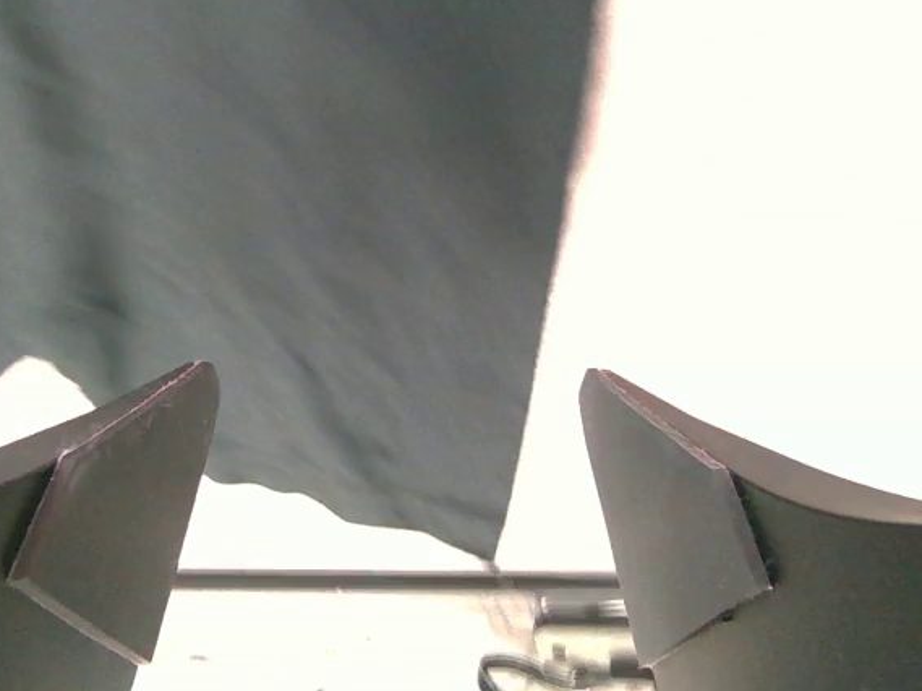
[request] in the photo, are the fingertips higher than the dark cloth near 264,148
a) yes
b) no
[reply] b)
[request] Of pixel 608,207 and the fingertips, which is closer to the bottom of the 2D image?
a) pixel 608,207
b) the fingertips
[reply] b)
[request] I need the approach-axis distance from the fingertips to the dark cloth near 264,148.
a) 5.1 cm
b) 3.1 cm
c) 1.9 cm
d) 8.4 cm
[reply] d)
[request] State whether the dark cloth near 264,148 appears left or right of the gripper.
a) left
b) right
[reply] a)
